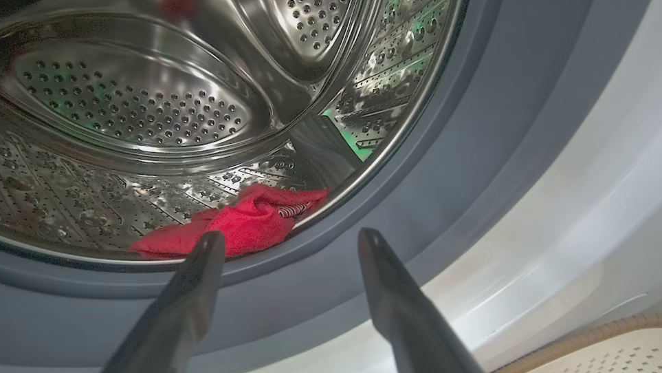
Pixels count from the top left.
The spot at (632, 47) has a depth from the camera of 13.6 centimeters.
The camera sees the spot at (49, 243) at a depth of 20.4 centimeters.
Comparing how far the spot at (312, 302) and the spot at (369, 363) are from the camera, the nearer is the spot at (312, 302).
The spot at (632, 47) lies at a distance from the spot at (645, 184) of about 9.2 centimeters.
Between the spot at (369, 363) and the spot at (82, 365), the distance is 19.3 centimeters.
Measured from the camera, the spot at (82, 365) is 16.3 centimeters away.
From the lens, the spot at (645, 184) is about 19.2 centimeters away.
